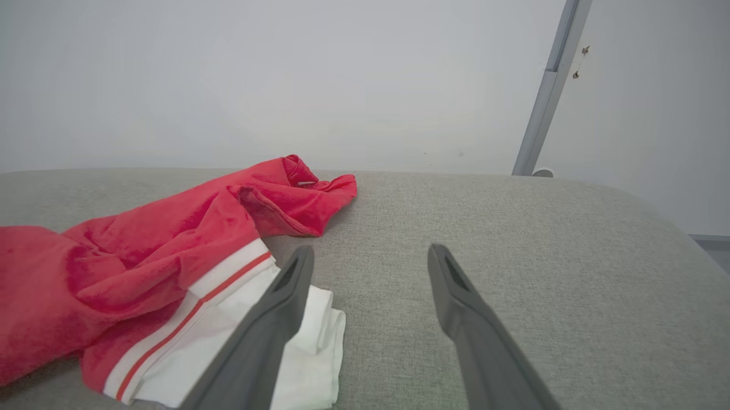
- Which is more close to camera, point [129, 56] or point [73, 283]? Answer in a sentence.
- That would be point [73, 283].
- Work out how much farther point [428, 353] lies from the camera than point [279, 338] does. Tell me briefly.
- Something like 103 mm.
- Is point [69, 355] or is point [424, 123] the farther one from the camera? Answer in a sentence.
- I'd go with point [424, 123].
- Determine the distance from point [63, 87] to point [279, 338]. Tell me briefly.
- 722 mm or so.
- Tell me if point [63, 87] is beyond 250 mm from the camera.
- Yes
- What distance separates point [428, 353] from point [73, 283]? Tell me briefly.
- ~218 mm
